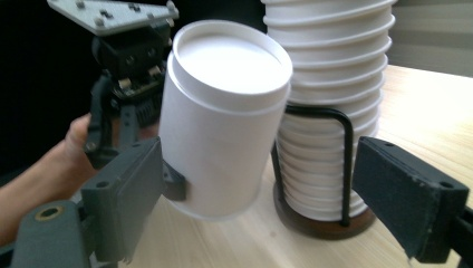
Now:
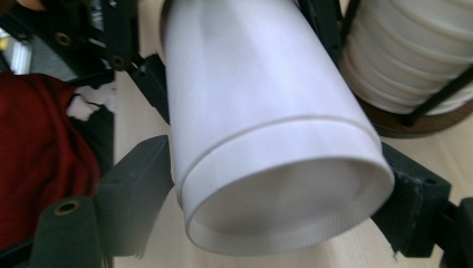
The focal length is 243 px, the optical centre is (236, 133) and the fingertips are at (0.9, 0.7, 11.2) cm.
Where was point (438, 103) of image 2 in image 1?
[348, 206]
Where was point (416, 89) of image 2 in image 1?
[332, 199]
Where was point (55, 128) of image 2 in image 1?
out of view
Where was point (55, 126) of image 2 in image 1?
out of view
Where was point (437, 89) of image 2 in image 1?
[342, 196]
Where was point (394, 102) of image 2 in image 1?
[327, 212]
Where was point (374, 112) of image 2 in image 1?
[318, 223]
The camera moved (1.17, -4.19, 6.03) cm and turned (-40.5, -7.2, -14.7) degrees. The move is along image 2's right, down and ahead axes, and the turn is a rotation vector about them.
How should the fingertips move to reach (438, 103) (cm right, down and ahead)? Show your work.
Match in image 1: (348, 206)
Lens distortion: small
With the camera's turn undone = (348, 206) rotated by (40.5, 7.2, 14.7) degrees = (388, 61)
Disparity in x = 388 - 438 = -50 px
Pixels from centre = 388 - 236 = 152 px
Depth = (focal length * move right - pixels from centre * move ahead) / disparity = (243 * 1.17 - 152 * 6.03) / (-50) = (284.31 - 916.56) / (-50) = -632.25 / (-50) = 12.6 cm
Right of the camera = (x - centre x) * depth / focal length = (438 - 236) * 12.6 / 243 = 10.5 cm
Down from the camera = (y - centre y) * depth / focal length = (103 - 133) * 12.6 / 243 = -1.6 cm
Offset = (right, down, depth) - fingertips = (10.5, -1.6, 12.6) - (0.9, 0.7, 11.2) = (9.6, -2.3, 1.4) cm
Between the fingers? no
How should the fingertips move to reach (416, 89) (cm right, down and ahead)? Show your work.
Match in image 1: (332, 199)
Lens distortion: small
With the camera's turn undone = (332, 199) rotated by (40.5, 7.2, 14.7) degrees = (375, 49)
Disparity in x = 375 - 416 = -41 px
Pixels from centre = 375 - 236 = 139 px
Depth = (focal length * move right - pixels from centre * move ahead) / disparity = (243 * 1.17 - 139 * 6.03) / (-41) = (284.31 - 838.17) / (-41) = -553.86 / (-41) = 13.5 cm
Right of the camera = (x - centre x) * depth / focal length = (416 - 236) * 13.5 / 243 = 10.0 cm
Down from the camera = (y - centre y) * depth / focal length = (89 - 133) * 13.5 / 243 = -2.4 cm
Offset = (right, down, depth) - fingertips = (10.0, -2.4, 13.5) - (0.9, 0.7, 11.2) = (9.1, -3.1, 2.3) cm
Between the fingers? no
